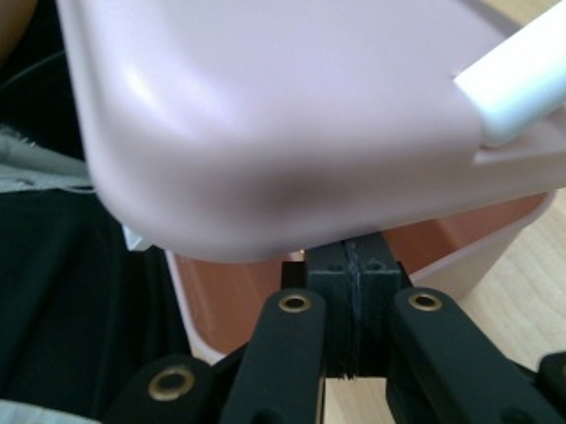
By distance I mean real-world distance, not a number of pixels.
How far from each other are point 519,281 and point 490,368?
0.748ft

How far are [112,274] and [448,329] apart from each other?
0.292 m

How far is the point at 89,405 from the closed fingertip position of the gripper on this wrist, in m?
0.225

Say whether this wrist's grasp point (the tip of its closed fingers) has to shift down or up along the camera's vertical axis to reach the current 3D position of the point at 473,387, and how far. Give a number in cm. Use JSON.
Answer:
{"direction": "down", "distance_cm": 1.7}

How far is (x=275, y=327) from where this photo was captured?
0.065m

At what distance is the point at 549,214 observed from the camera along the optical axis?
10.09 inches

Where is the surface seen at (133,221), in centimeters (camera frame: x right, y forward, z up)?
(-3.0, 7.9, -0.2)

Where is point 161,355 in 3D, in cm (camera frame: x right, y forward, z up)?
(-8.8, 28.7, -10.6)

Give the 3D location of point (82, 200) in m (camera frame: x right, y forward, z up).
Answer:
(-0.178, 0.352, 0.010)

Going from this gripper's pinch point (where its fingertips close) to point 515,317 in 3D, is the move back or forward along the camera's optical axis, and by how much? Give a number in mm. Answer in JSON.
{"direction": "forward", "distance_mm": 122}

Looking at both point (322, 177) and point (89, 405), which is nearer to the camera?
point (322, 177)

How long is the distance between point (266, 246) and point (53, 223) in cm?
28.8

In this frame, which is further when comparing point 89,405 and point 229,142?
point 89,405

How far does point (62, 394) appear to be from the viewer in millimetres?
242

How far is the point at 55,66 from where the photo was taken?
0.415 meters

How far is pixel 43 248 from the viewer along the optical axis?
0.289 metres

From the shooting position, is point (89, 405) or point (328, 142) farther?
point (89, 405)

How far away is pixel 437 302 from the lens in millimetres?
70

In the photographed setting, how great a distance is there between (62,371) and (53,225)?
116 mm

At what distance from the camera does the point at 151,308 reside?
303 millimetres

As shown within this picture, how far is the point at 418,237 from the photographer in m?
0.265

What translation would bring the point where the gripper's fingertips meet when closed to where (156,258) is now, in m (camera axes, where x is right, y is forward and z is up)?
(-0.120, 0.215, -0.033)

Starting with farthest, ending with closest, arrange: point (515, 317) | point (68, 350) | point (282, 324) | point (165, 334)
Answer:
point (165, 334) → point (68, 350) → point (515, 317) → point (282, 324)

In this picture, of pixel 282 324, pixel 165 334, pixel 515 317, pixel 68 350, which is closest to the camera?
pixel 282 324

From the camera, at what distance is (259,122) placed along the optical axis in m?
0.068

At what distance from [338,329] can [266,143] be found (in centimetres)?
4.0

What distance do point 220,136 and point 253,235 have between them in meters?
0.022
